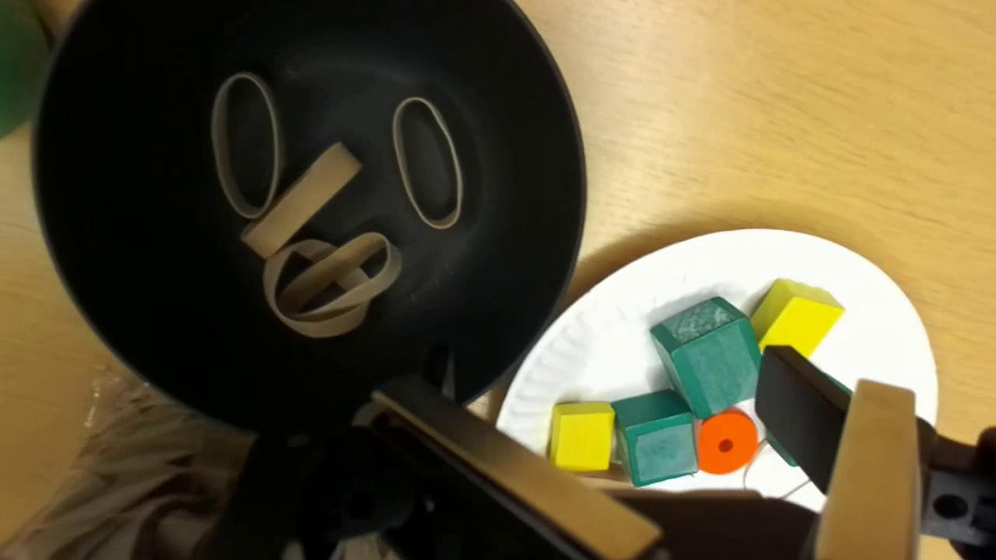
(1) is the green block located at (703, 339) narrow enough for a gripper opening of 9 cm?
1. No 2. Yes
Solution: 2
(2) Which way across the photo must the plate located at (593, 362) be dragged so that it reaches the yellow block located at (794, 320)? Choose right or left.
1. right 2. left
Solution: 1
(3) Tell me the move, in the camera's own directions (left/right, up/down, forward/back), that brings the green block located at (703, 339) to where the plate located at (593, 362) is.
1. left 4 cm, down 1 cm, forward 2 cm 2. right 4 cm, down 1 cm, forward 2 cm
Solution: 1
